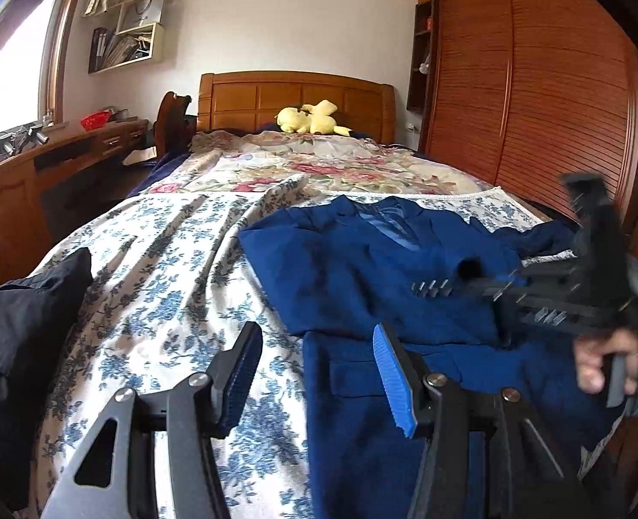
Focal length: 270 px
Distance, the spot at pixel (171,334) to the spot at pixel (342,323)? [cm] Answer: 18.6
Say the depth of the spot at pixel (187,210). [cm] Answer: 53.2
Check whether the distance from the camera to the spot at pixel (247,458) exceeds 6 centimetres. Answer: yep
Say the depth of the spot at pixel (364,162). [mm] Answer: 1231
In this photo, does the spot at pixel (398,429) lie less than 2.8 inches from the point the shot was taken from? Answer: nope
